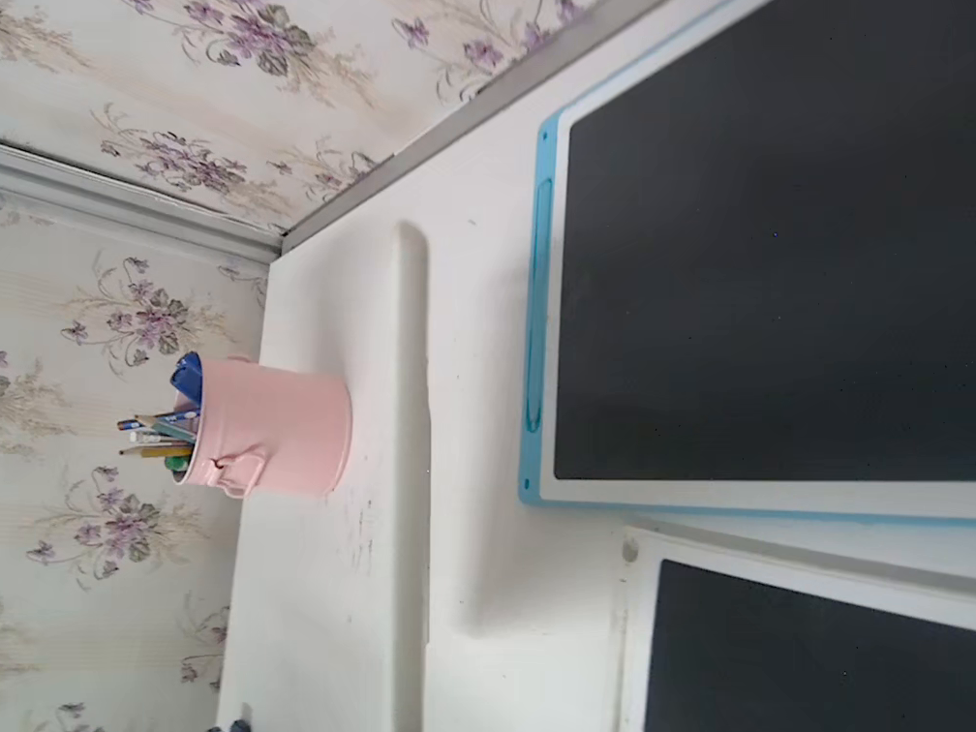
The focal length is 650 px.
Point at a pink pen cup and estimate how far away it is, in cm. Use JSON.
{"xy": [277, 417], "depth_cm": 47.0}
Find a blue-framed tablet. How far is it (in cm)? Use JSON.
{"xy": [929, 215], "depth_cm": 18.9}
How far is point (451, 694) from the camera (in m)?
0.352
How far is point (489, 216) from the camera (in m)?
0.384
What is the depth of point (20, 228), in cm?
66.5
